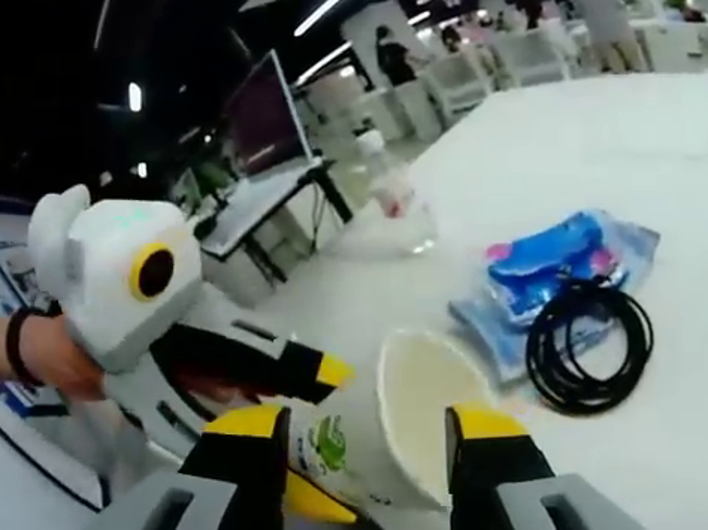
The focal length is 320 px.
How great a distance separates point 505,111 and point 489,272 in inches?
27.88

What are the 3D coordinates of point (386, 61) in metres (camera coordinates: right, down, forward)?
(0.354, -2.268, 3.006)

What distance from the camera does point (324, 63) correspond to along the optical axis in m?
4.046

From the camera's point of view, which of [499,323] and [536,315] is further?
[499,323]

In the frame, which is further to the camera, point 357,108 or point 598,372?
point 357,108

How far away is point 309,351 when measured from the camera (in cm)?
17.9

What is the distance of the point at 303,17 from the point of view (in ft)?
11.603

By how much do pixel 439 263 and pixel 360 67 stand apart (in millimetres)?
4542

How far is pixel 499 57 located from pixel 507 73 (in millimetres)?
166

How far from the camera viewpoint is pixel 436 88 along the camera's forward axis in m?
2.611

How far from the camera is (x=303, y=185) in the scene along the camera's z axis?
0.564 metres

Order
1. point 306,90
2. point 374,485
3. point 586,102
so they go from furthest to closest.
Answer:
point 306,90, point 586,102, point 374,485

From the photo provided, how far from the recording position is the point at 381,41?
2875 mm

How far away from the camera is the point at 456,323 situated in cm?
31.2

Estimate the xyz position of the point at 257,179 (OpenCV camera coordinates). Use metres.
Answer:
(-0.252, -0.221, 0.779)

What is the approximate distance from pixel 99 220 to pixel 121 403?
89 millimetres

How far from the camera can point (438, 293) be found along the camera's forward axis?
14.22 inches

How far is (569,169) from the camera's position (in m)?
0.394

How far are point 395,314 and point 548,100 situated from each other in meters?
0.749

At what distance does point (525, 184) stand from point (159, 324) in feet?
1.623

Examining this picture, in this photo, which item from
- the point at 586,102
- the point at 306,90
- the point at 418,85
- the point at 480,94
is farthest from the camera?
the point at 306,90

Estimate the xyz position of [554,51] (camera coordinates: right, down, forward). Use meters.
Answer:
(1.534, -1.621, 1.639)
